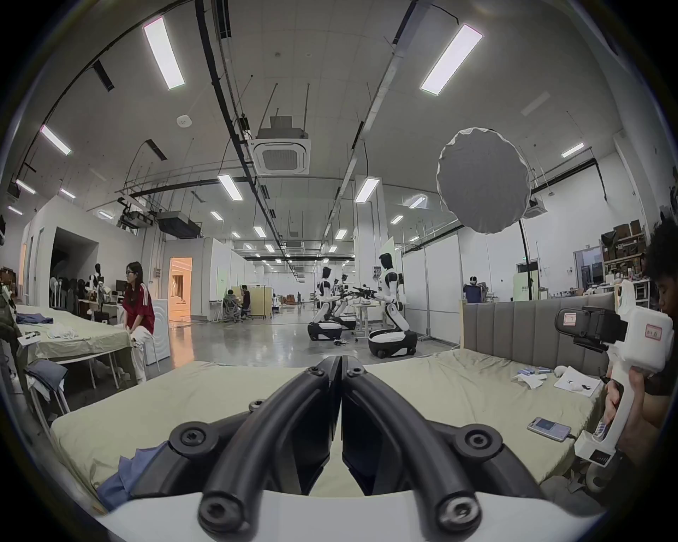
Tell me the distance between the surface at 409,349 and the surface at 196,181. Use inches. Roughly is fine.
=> 227
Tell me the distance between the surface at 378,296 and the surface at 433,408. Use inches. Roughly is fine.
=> 85
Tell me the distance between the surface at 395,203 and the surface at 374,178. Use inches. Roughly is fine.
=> 178
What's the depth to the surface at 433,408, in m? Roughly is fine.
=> 0.58
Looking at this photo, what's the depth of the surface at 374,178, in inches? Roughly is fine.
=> 163
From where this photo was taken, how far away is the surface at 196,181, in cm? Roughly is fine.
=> 380
